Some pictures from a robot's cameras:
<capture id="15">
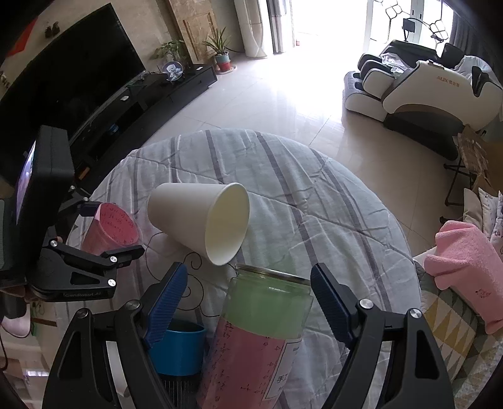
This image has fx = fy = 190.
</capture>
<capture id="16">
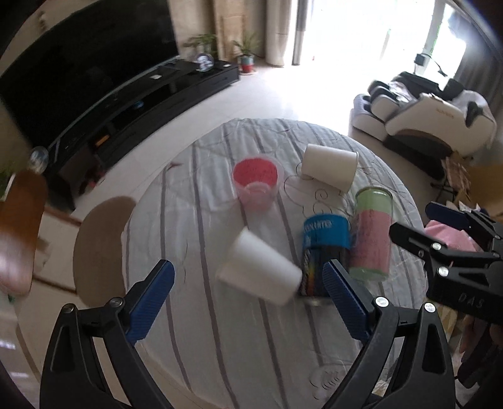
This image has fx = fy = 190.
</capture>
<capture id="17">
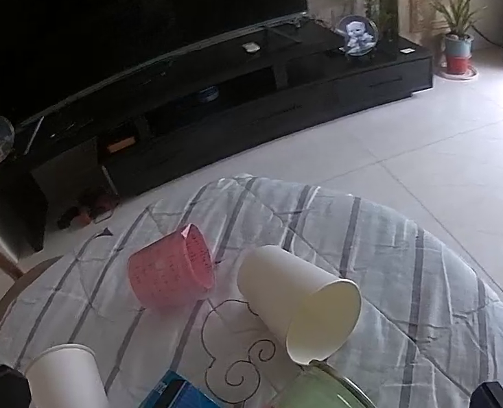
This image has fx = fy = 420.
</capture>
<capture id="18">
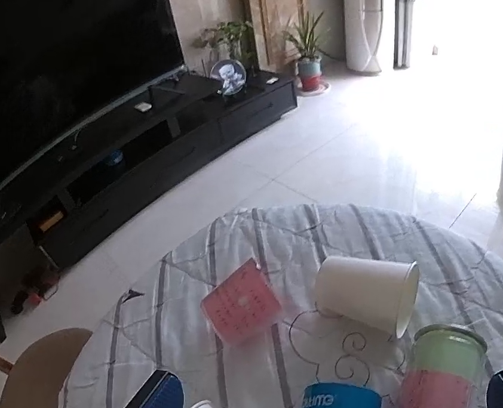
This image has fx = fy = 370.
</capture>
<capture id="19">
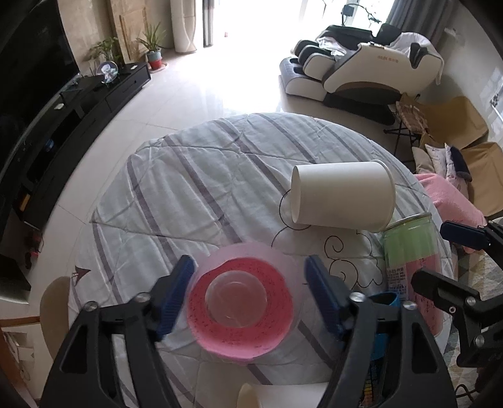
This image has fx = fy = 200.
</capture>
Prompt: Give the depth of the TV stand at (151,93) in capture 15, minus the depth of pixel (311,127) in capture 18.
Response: -769 millimeters.

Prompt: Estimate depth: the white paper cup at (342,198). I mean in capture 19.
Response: 146 millimeters.

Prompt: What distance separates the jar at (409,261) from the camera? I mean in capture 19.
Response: 133 millimeters.

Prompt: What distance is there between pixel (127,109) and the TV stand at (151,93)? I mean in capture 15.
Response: 282 millimeters.

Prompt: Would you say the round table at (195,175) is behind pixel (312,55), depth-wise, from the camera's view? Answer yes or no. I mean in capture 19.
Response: No.

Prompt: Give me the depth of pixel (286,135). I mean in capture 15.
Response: 1165 millimeters.

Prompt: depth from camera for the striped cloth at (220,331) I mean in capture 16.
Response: 215 millimeters.

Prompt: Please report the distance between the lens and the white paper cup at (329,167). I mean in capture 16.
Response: 276 millimeters.

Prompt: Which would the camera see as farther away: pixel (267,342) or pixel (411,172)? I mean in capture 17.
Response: Pixel (411,172).

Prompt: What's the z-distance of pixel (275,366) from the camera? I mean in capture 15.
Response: 99 millimeters.

